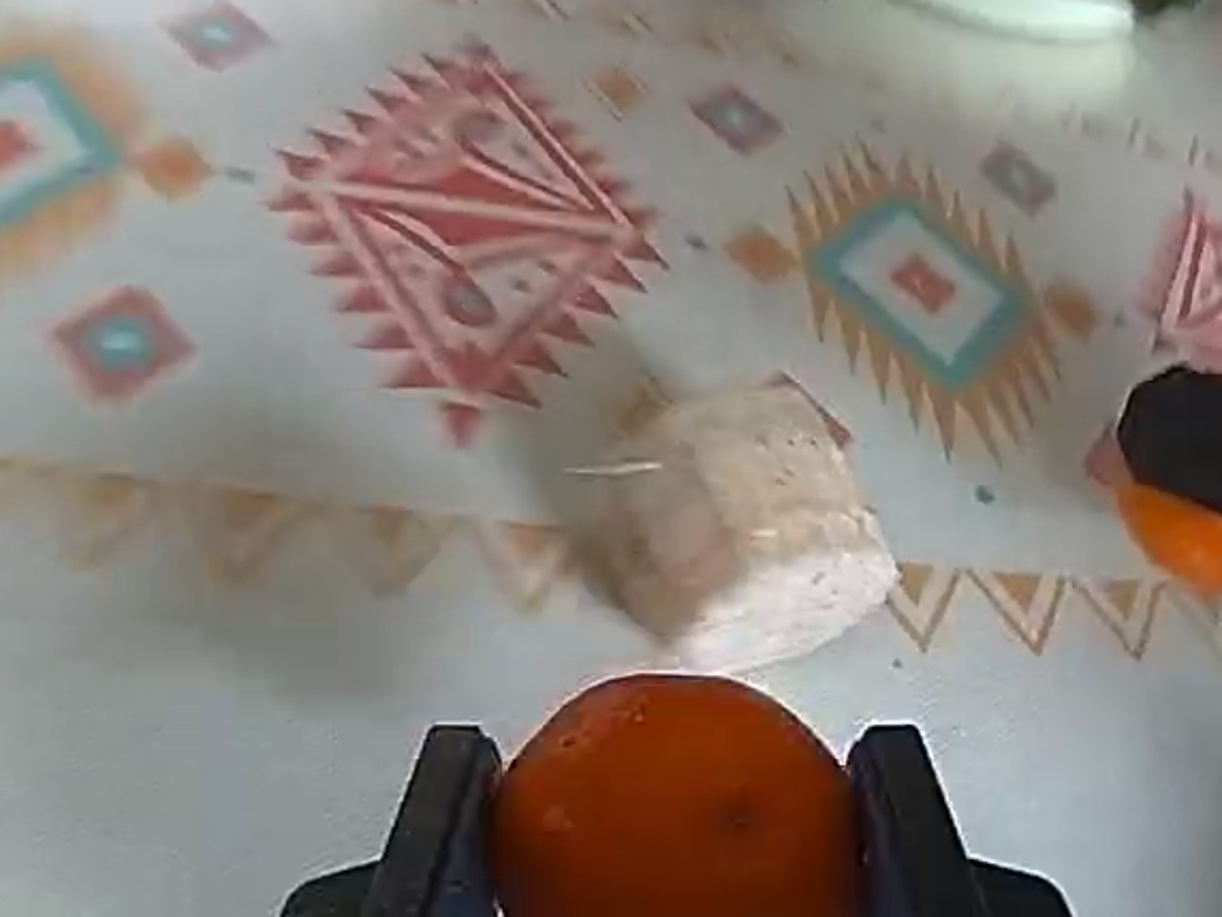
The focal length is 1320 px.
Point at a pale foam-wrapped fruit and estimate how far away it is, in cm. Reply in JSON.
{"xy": [735, 526], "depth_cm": 17.3}
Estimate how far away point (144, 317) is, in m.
0.204
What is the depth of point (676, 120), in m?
0.280
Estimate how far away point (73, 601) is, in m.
0.169
